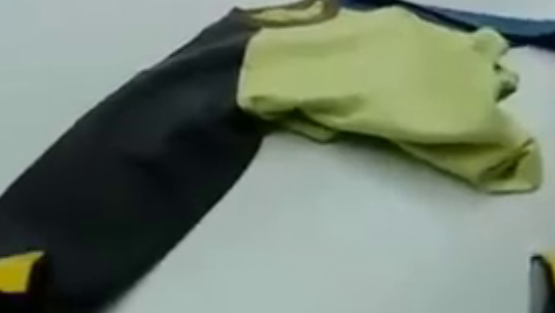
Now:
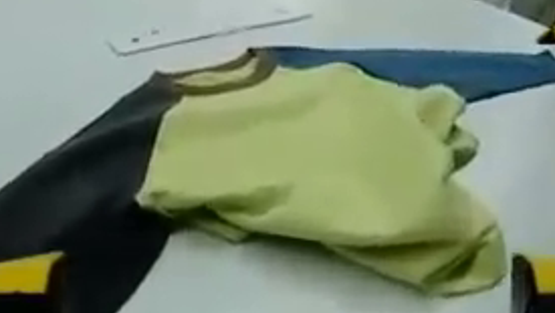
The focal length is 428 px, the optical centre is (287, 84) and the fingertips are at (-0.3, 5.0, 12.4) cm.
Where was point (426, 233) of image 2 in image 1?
[480, 137]
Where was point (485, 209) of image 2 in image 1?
[525, 130]
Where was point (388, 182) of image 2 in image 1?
[447, 97]
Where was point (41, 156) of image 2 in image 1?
[135, 75]
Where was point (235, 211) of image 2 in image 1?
[324, 112]
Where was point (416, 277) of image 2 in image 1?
[472, 173]
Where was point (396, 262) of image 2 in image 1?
[455, 160]
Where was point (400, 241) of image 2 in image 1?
[459, 140]
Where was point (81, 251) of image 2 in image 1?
[188, 149]
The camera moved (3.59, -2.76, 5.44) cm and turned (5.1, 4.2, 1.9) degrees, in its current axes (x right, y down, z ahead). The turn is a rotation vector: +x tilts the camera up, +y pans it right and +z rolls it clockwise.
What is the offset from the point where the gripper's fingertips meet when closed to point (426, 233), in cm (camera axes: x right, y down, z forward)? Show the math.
In image 1: (480, 137)
Lens distortion: too large to triangulate
Estimated depth ≈ 21.8 cm
Right of the camera ≈ 7.7 cm
Down from the camera ≈ 8.3 cm
From the fingertips = (right, down, depth) − fingertips = (7.7, 8.3, 21.8) − (-0.3, 5.0, 12.4) = (8.0, 3.3, 9.4) cm
Would the fingertips close on that exact spot? no
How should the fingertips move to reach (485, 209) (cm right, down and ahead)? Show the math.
In image 1: (525, 130)
Lens distortion: too large to triangulate
Estimated depth ≈ 27.2 cm
Right of the camera ≈ 14.1 cm
Down from the camera ≈ 8.9 cm
From the fingertips = (right, down, depth) − fingertips = (14.1, 8.9, 27.2) − (-0.3, 5.0, 12.4) = (14.4, 3.9, 14.8) cm
Would the fingertips close on that exact spot? no
